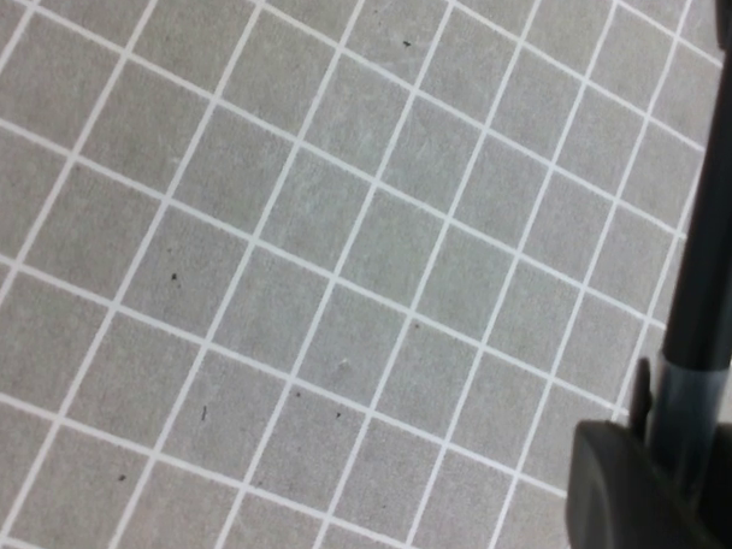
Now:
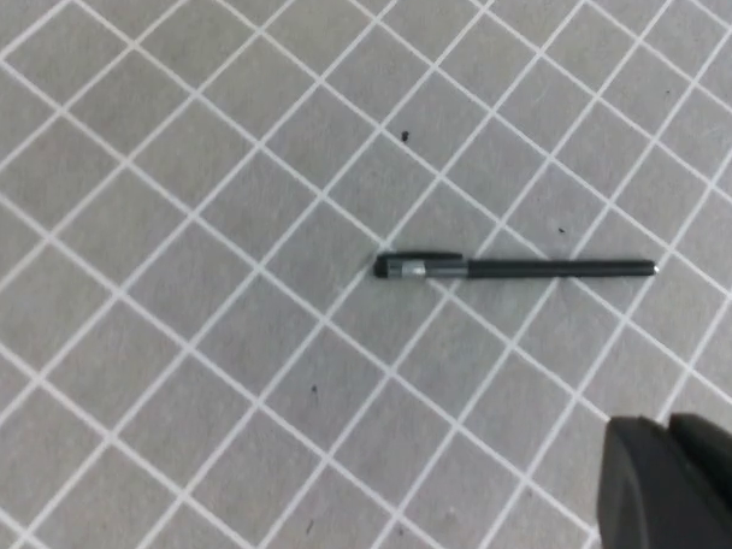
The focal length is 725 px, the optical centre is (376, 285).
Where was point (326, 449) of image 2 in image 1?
[204, 336]
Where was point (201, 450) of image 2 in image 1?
[66, 369]
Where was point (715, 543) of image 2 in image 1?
on the gripper
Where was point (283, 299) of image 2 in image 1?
[112, 184]
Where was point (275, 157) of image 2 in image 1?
[54, 13]
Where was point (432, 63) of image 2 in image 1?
out of view
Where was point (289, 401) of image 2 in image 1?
[150, 295]
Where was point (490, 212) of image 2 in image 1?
[324, 34]
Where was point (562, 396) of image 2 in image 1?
[434, 222]
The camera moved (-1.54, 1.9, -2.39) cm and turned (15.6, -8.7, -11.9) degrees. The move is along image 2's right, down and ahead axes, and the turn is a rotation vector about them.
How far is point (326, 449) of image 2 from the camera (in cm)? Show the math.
In image 1: (204, 336)
Lens distortion: small
Corrected for the turn = (204, 336) rotated by (-15.6, 8.7, 11.9) degrees = (283, 511)
Shift in y = 511 − 449 = 62 px
Pixels from centre = 511 − 285 = 226 px
Depth = (focal length × move down − pixels from centre × move ahead) ÷ shift = (725 × 1.9 − 226 × (-2.39)) ÷ 62 = (1377.5 − (-540.14)) ÷ 62 = 1917.64 ÷ 62 = 30.9 cm
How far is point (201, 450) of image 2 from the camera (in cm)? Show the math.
In image 1: (66, 369)
Lens distortion: small
Corrected for the turn = (66, 369) rotated by (-15.6, 8.7, 11.9) degrees = (144, 512)
Shift in y = 512 − 450 = 62 px
Pixels from centre = 512 − 285 = 227 px
Depth = (focal length × move down − pixels from centre × move ahead) ÷ shift = (725 × 1.9 − 227 × (-2.39)) ÷ 62 = (1377.5 − (-542.53)) ÷ 62 = 1920.03 ÷ 62 = 31.0 cm
